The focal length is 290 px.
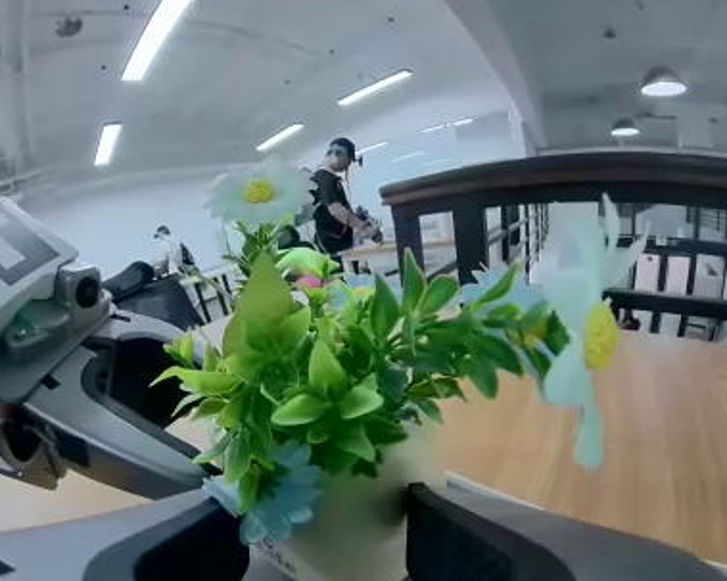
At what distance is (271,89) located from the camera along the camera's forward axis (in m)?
4.563

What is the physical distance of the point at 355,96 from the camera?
4.019m

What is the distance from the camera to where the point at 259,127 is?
5.741 m

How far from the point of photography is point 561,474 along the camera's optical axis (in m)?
0.177

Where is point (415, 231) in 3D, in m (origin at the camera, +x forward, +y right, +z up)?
(0.667, 0.117, 0.136)

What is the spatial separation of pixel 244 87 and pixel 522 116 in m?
4.220

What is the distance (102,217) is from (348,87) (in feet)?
15.888

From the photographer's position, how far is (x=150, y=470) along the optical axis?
0.080 m

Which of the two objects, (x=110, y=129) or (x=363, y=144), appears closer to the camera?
(x=110, y=129)

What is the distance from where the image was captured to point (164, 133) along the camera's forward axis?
4696 millimetres

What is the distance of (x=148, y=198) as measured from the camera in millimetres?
4586

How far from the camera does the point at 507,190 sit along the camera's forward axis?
49.7 cm

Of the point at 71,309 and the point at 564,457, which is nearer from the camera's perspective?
the point at 71,309

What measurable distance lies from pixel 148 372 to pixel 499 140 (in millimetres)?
5561

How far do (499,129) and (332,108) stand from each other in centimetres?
296.2

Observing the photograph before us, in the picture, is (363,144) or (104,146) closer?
(104,146)

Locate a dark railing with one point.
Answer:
(645, 186)

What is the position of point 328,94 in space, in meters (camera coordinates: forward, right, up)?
(5.015, -0.557, 3.640)
